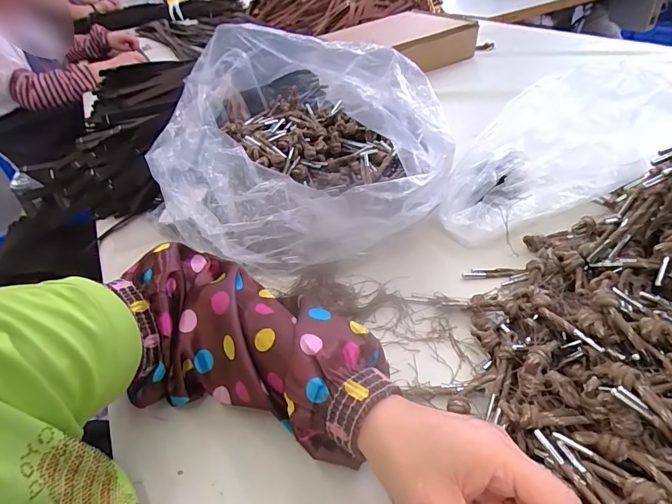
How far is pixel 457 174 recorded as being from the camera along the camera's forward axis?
0.489 meters

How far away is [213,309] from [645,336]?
30.7 centimetres

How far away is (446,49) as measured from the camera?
3.221 ft

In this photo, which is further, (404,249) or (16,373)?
(404,249)

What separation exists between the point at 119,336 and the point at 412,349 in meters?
0.242

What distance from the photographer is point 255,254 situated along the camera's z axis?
0.418 metres

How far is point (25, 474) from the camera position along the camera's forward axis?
0.214 metres

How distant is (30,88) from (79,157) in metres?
0.814

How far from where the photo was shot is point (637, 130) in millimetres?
474

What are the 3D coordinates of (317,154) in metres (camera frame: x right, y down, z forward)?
(-0.024, -0.131, 0.530)

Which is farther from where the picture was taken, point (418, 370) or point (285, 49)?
point (285, 49)

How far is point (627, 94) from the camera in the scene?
1.535ft

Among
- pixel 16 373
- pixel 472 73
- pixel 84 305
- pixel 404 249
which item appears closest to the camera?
pixel 16 373

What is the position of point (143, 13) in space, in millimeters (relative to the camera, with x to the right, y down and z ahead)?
(-1152, -1426, 2352)

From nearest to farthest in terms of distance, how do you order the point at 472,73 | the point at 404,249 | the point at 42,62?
the point at 404,249
the point at 472,73
the point at 42,62

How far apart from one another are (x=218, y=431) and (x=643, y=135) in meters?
0.569

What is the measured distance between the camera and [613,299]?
0.281 metres

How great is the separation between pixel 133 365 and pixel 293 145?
13.80 inches

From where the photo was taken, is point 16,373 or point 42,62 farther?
point 42,62

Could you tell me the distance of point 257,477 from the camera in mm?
295

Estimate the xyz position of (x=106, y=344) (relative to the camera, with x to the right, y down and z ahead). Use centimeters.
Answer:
(-15.6, 6.3, 26.7)

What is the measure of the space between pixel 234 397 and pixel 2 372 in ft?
0.491

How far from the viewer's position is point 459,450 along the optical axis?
0.678 ft
